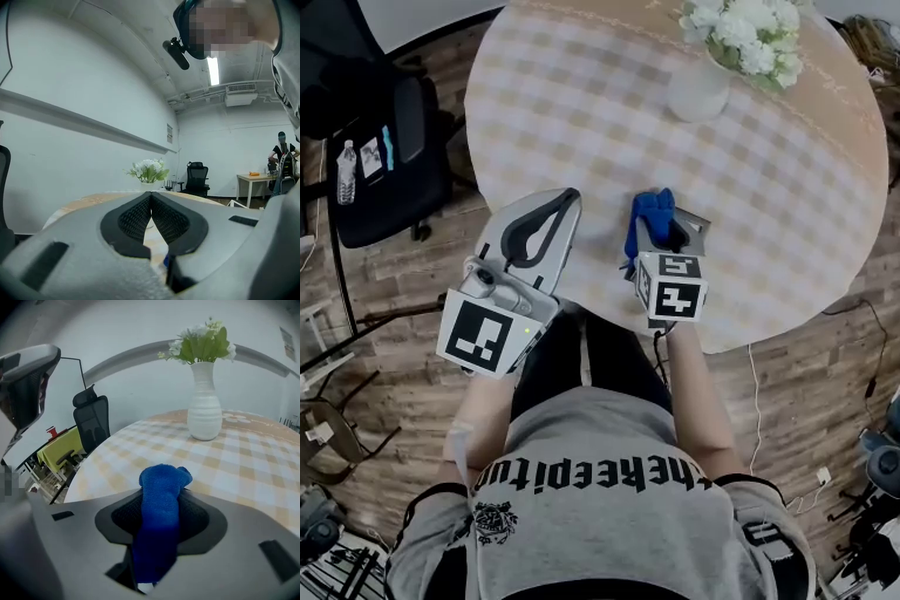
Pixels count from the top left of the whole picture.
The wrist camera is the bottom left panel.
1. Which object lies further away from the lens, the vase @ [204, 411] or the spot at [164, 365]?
The spot at [164, 365]
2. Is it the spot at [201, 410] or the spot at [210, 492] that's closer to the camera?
The spot at [210, 492]
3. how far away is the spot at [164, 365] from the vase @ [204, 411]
1.101m
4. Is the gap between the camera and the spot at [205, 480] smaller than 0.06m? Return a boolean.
False
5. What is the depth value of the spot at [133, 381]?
0.986m
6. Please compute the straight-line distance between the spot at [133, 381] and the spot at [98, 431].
0.767m
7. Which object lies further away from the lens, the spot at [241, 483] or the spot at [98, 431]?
The spot at [98, 431]
